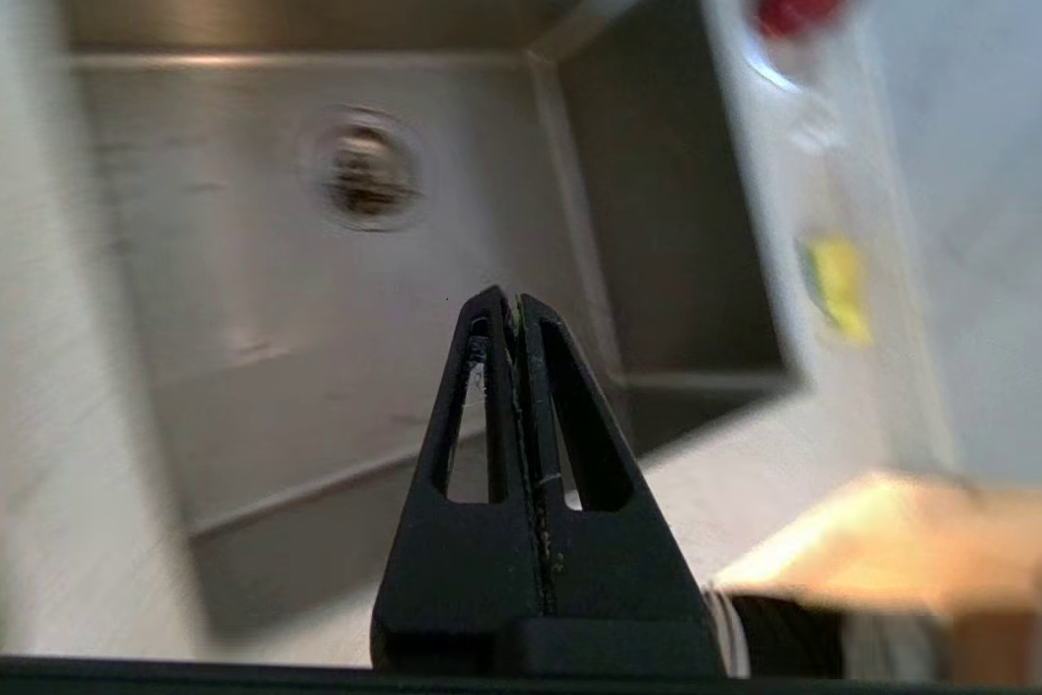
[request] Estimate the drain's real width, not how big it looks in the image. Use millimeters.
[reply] 102 mm
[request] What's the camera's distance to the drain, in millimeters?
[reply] 562 mm
